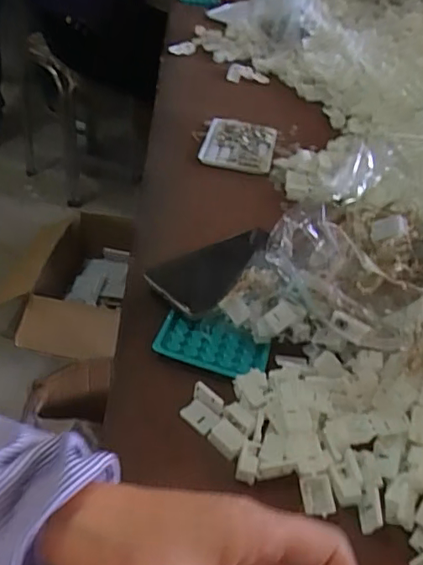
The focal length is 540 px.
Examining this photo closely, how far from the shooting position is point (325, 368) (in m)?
0.436

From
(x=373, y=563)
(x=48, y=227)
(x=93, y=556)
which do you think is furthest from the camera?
(x=48, y=227)

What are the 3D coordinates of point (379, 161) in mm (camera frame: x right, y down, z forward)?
(137, -98, 454)

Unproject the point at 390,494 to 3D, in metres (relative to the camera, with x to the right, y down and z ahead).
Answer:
(0.122, 0.145, 0.369)

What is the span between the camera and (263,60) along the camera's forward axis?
108.3cm

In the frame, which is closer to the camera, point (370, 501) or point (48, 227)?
point (370, 501)

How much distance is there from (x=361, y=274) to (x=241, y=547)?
286 millimetres

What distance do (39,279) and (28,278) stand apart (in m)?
0.031

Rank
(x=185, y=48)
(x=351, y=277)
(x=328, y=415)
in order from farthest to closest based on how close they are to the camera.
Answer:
(x=185, y=48) → (x=351, y=277) → (x=328, y=415)

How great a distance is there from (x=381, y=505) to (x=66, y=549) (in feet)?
0.798

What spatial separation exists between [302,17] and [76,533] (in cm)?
108.9

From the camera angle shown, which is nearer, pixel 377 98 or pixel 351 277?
pixel 351 277

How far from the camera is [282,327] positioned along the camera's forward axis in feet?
1.537

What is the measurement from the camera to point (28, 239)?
5.742ft

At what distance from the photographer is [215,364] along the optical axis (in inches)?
18.05

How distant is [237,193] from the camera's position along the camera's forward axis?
0.750m

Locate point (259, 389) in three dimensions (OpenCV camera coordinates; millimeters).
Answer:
(38, 84, 424)

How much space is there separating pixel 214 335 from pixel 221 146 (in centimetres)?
38.7

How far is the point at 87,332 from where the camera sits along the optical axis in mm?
1319

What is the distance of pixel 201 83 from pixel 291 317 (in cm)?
67.3

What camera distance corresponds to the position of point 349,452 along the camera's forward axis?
1.281 ft

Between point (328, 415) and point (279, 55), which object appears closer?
point (328, 415)

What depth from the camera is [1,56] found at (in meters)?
2.551
